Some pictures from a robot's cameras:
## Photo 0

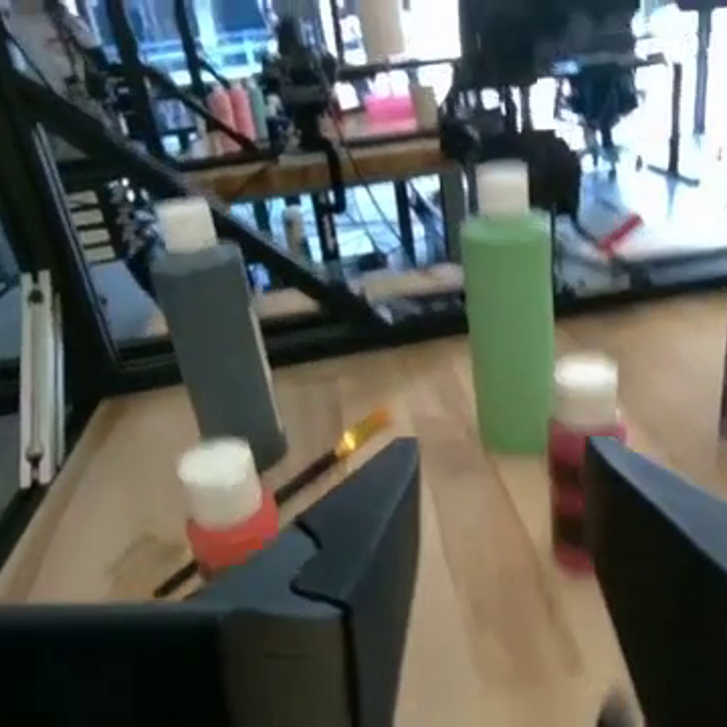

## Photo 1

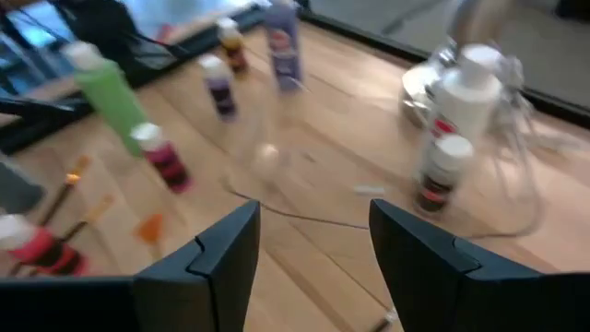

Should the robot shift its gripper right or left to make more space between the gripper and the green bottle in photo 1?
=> Right.
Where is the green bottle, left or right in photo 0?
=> Right.
